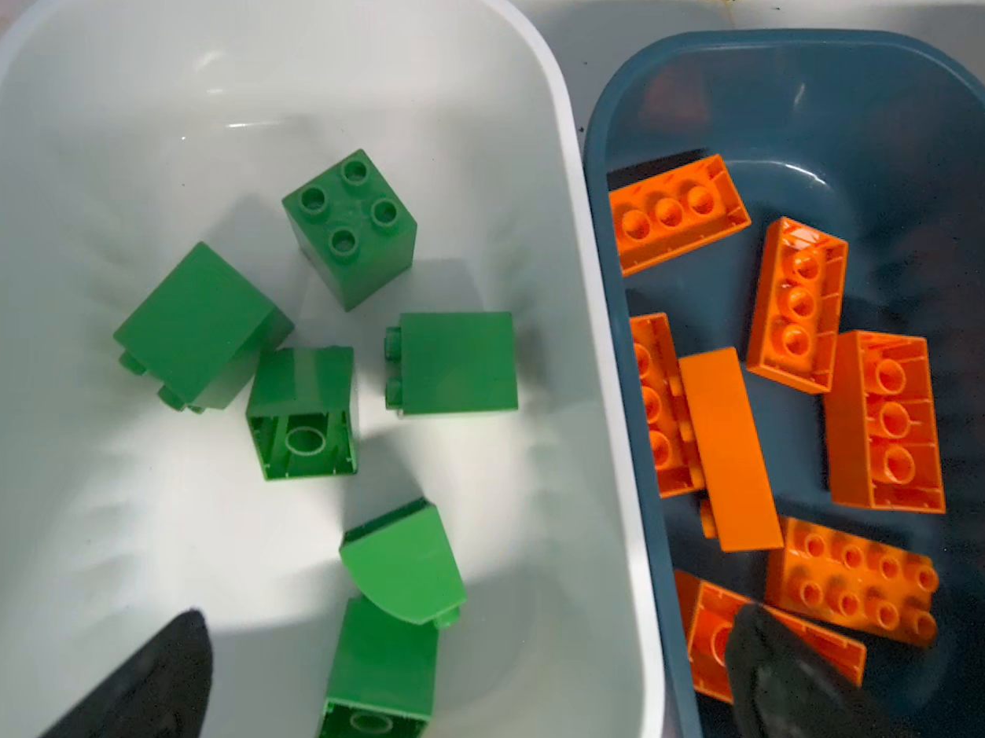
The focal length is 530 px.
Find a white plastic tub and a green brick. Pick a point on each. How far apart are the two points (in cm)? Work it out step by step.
White plastic tub: pixel (185, 82), depth ~ 18.5 cm
Green brick: pixel (347, 214), depth ~ 17.2 cm
Gap across the image ~ 7.5 cm
Depth gap = 18.5 - 17.2 = 1.3 cm
Distance = sqrt(gap across the image**2 + depth gap**2) = sqrt(7.5**2 + 1.3**2) = 7.6 cm
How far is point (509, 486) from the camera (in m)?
0.200
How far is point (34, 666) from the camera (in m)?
0.133
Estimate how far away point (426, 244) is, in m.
0.213
